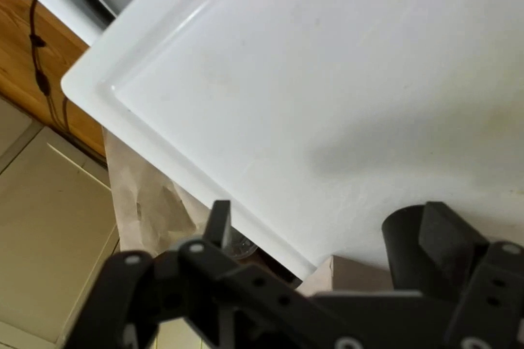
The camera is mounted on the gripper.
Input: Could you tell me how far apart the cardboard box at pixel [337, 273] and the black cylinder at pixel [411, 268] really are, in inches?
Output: 2.6
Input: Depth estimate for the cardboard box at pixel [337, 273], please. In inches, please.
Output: 9.6
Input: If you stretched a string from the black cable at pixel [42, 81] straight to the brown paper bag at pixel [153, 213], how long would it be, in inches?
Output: 48.3
